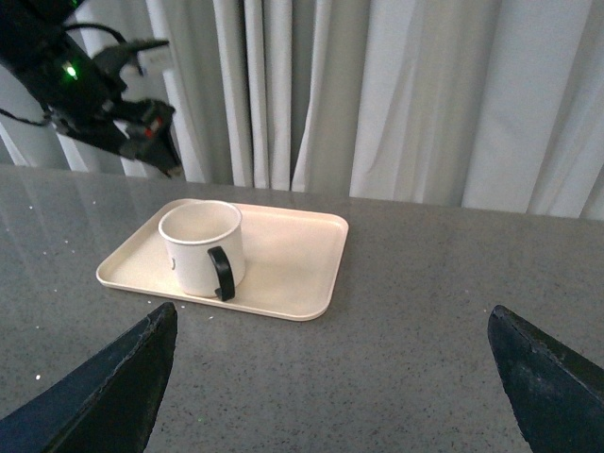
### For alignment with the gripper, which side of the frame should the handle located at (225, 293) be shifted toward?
right

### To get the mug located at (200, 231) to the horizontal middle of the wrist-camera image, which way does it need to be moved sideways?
right

